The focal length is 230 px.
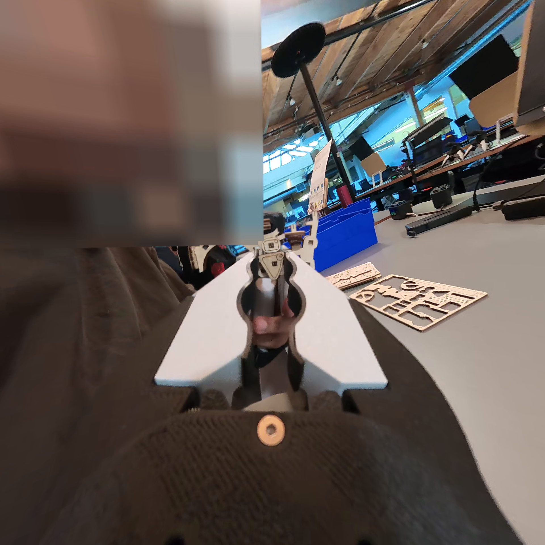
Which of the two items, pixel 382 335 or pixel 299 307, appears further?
pixel 299 307

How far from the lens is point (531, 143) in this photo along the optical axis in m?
1.402

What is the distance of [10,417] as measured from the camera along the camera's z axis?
13.6 centimetres

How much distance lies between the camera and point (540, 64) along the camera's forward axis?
35.2 centimetres

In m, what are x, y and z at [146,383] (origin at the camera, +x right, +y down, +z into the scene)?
(-0.035, 0.030, 0.063)

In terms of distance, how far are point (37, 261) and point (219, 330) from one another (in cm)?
20.0

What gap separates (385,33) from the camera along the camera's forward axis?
446.7cm

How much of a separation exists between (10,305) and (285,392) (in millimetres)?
249

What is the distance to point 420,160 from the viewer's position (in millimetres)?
2870

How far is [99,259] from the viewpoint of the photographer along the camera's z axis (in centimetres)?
23.3

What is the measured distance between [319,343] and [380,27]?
669.5cm

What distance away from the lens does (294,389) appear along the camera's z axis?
25.5 centimetres

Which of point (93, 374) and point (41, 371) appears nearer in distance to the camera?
point (41, 371)

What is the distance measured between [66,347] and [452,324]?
0.353 metres

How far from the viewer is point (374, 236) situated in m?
0.658

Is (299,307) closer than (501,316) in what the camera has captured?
Yes

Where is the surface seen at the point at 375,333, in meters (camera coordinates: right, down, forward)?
(0.035, 0.021, 0.078)

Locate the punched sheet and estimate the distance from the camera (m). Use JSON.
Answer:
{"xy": [418, 301], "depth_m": 0.301}
